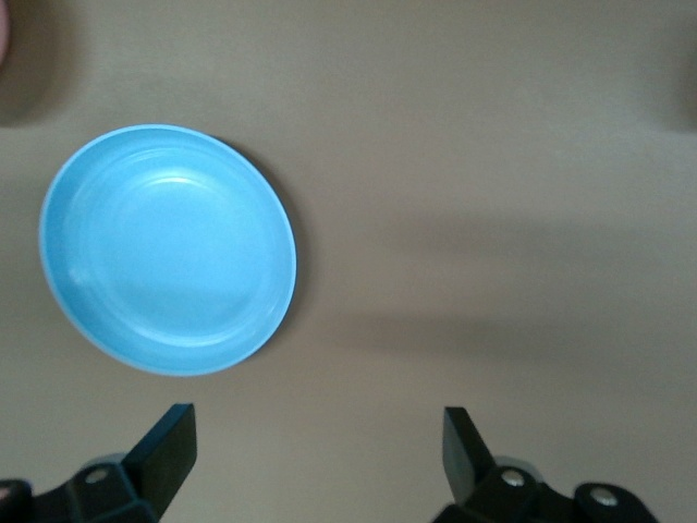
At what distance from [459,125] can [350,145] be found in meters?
0.083

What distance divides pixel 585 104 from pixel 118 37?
0.346m

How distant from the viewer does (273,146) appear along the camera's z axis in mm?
322

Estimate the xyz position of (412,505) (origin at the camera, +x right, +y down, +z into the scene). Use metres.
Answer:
(0.058, 0.231, 0.400)

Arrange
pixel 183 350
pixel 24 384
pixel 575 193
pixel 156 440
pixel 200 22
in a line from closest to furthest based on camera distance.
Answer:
pixel 156 440, pixel 200 22, pixel 575 193, pixel 183 350, pixel 24 384

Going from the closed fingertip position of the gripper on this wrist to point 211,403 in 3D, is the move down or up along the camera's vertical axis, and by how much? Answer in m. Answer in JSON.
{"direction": "down", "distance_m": 0.067}

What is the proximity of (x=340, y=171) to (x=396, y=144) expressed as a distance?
0.156 ft

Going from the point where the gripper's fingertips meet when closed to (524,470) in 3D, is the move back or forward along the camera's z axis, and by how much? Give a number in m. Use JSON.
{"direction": "back", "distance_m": 0.058}

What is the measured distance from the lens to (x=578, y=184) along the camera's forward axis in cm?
32.2

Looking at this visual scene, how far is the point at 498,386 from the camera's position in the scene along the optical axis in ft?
1.198

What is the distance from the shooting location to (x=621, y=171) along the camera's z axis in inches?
12.52

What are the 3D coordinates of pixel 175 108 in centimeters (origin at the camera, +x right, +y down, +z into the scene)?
(-13.3, -11.7, 31.7)

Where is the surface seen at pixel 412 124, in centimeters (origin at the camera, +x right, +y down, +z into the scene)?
(4.6, -10.4, 31.5)

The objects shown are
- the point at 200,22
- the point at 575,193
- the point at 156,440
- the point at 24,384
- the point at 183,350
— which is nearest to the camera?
the point at 156,440

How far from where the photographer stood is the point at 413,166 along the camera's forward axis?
0.322m

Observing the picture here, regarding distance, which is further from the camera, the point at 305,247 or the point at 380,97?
the point at 305,247

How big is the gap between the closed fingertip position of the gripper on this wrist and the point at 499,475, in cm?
7.6

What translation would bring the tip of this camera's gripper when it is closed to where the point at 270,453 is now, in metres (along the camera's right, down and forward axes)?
(-0.064, 0.118, 0.226)

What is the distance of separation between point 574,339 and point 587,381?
0.043 m

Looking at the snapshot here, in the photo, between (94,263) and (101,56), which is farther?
(94,263)

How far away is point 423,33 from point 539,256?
19.1 cm

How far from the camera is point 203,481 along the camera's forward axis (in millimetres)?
401

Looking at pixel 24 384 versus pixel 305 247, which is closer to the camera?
pixel 305 247

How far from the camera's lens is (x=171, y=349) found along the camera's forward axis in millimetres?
354

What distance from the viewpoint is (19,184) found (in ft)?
1.101

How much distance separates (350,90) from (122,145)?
173mm

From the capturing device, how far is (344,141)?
31.9 cm
